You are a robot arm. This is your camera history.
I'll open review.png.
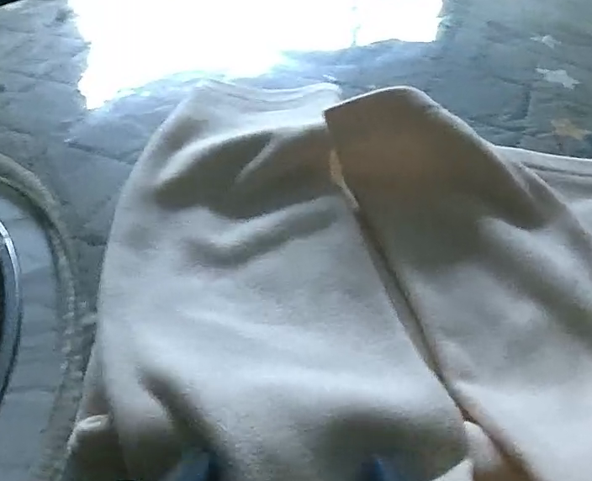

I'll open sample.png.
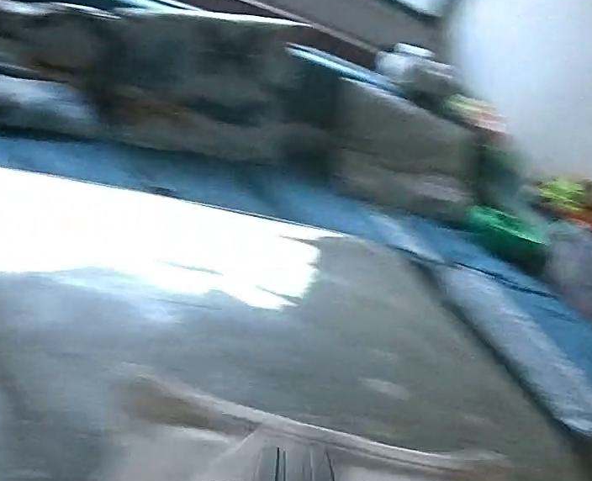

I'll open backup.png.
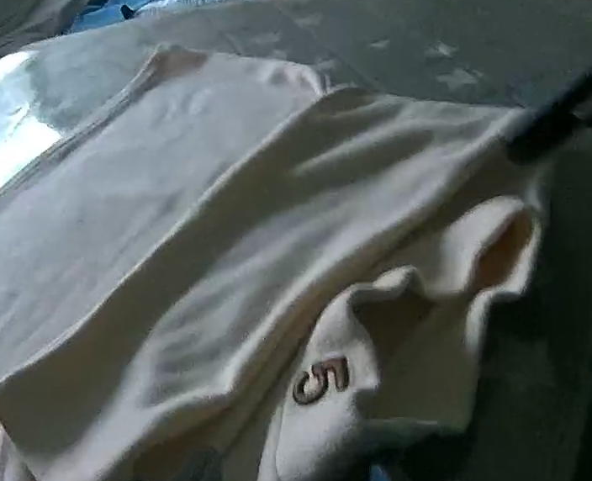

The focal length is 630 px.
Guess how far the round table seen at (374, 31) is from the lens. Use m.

about 0.401 meters

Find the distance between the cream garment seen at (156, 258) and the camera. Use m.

about 0.246 meters

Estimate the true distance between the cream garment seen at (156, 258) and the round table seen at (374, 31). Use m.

about 0.240 meters

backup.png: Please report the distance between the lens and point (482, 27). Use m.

about 0.368 meters

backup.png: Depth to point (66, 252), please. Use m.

about 0.298 meters

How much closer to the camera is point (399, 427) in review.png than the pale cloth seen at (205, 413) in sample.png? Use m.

0.205 meters

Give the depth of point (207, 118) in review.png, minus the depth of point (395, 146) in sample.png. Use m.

-1.919 meters

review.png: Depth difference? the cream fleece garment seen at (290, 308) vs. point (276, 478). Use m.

about 0.065 meters

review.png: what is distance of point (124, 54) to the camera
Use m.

about 0.370 meters

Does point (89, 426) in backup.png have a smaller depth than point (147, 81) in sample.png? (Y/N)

Y

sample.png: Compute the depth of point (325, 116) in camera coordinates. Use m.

about 2.158 meters

